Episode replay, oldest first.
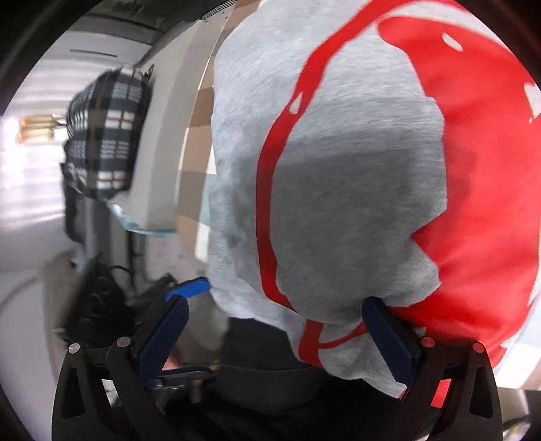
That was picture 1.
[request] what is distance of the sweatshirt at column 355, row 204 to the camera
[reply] I'd say 97 mm.
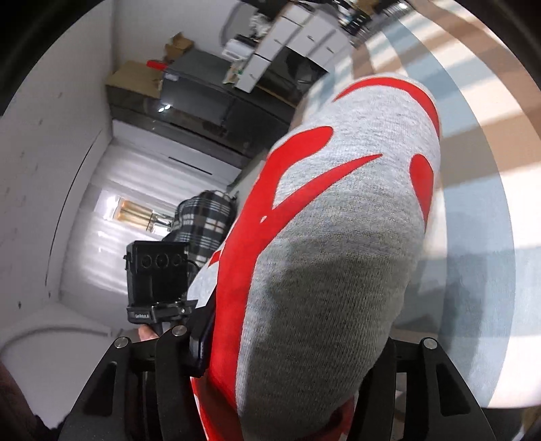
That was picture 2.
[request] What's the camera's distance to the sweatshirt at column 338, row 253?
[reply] Its depth is about 60 mm.
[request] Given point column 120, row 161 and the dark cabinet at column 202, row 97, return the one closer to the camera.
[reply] The dark cabinet at column 202, row 97 is in front.
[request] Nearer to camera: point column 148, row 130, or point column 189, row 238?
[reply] Point column 189, row 238 is nearer.
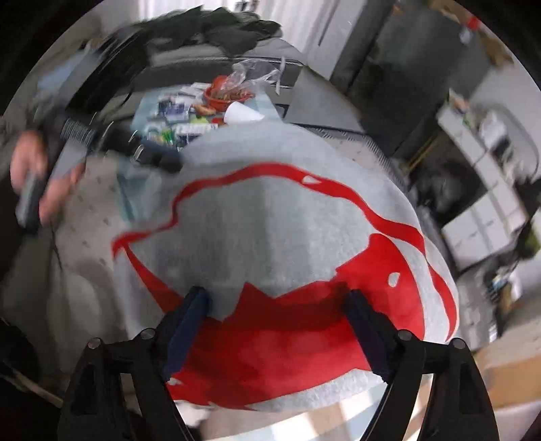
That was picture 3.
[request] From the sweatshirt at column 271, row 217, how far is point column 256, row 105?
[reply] Approximately 777 mm.
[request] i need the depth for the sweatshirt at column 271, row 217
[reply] Looks like 116 mm.
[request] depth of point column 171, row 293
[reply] Its depth is about 105 mm.
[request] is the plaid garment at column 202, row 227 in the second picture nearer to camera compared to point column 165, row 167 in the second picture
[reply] Yes.
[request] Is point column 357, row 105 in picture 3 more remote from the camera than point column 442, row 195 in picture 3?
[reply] Yes.
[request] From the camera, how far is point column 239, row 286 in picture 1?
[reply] Estimated at 183 mm.
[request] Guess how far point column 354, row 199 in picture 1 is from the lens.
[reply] It's roughly 97 mm from the lens.
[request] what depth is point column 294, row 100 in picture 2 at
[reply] 1523 mm or so.
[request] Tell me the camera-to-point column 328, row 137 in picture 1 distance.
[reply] The depth is 100 mm.
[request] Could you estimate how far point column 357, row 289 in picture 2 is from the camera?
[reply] Estimated at 57 mm.
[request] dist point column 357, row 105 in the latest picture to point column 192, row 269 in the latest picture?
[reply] Looks like 2082 mm.
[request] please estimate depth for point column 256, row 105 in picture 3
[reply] Estimated at 706 mm.
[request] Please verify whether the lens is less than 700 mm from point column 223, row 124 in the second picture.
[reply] No.
